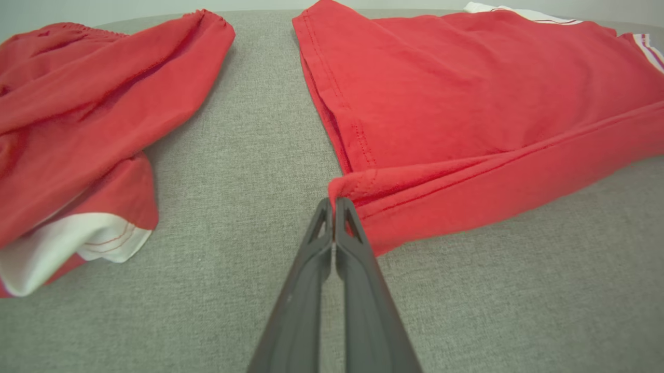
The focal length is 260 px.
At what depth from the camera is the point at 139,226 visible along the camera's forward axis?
128mm

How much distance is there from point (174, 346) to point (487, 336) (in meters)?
0.152

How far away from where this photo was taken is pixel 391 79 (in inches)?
8.09

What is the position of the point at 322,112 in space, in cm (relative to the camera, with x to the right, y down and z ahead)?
(-0.5, -4.8, 18.2)

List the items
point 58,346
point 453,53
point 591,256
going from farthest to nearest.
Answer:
point 453,53
point 591,256
point 58,346

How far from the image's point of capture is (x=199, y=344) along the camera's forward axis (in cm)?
11.5

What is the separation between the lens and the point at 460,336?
12.3cm

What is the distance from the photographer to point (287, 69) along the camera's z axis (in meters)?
0.213

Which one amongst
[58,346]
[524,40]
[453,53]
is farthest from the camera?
[524,40]

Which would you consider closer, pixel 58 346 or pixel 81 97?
pixel 58 346

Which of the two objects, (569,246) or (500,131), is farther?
(500,131)

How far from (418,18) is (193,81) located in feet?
0.785

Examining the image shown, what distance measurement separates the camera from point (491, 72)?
21.6 cm

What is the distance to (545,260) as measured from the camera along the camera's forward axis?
0.461 feet

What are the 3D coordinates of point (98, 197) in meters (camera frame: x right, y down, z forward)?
(-0.109, 0.009, 0.116)

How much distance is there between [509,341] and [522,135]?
0.136 m

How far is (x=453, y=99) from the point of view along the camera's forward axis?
0.195 meters

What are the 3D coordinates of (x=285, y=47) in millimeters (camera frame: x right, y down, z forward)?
(-41, -122, 234)

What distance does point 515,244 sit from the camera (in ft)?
0.470

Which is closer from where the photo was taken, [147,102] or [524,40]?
[147,102]

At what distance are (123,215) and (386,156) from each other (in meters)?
0.146

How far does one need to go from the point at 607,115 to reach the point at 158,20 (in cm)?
46.5

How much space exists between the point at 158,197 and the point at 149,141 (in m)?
0.033
